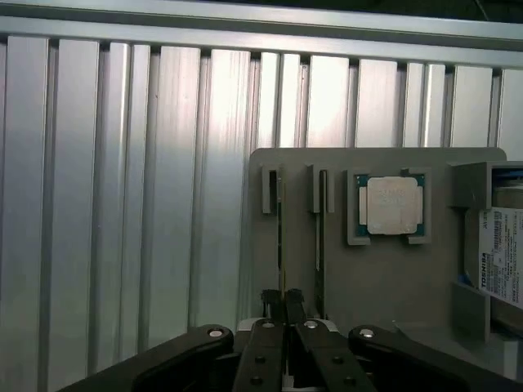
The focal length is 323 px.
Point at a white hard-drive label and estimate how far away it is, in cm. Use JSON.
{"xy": [500, 254], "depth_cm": 21.4}
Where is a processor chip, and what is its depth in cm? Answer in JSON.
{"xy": [391, 203], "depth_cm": 24.2}
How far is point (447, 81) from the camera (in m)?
0.267
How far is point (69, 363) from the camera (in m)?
0.258
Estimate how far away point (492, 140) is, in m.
0.267
